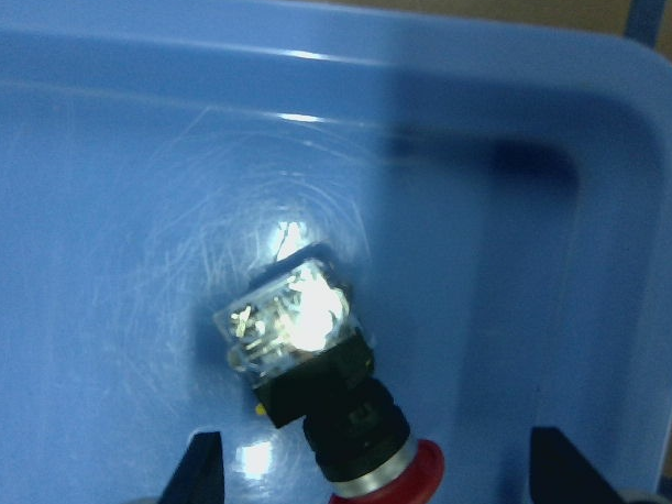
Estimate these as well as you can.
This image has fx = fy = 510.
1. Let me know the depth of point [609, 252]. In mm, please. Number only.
147
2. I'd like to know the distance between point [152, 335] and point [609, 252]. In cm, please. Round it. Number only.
15
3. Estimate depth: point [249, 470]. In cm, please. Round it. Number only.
18
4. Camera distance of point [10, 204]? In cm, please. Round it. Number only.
17
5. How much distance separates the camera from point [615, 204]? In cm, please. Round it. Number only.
15
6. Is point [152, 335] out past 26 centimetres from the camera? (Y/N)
N
